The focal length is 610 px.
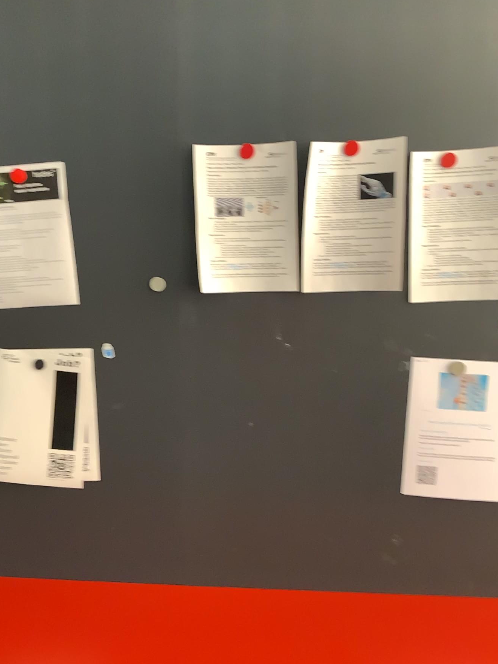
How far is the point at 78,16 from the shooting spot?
3.95 feet

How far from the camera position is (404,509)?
4.32 feet

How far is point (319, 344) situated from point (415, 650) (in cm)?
61

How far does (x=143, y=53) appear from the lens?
1.20m

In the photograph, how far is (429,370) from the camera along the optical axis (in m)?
1.27

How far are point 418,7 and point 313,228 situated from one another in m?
0.47

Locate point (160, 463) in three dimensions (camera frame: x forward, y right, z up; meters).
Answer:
(1.34, -0.19, -0.29)

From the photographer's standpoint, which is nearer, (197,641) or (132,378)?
(197,641)

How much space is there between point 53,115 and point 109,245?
0.29m

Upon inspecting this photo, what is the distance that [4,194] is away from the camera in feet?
4.16

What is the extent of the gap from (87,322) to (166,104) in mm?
483

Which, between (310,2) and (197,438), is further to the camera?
(197,438)

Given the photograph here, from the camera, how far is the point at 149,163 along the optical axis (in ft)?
4.05

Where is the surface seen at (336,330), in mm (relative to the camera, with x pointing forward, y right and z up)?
(1269, 183, 3)

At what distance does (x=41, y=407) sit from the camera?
133 cm

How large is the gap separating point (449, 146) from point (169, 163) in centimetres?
56

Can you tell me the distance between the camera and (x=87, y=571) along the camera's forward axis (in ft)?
4.52

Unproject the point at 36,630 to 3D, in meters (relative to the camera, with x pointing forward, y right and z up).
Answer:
(1.20, -0.42, -0.59)

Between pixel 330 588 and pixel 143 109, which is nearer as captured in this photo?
pixel 143 109

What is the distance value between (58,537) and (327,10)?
126 cm

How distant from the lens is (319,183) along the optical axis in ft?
3.96
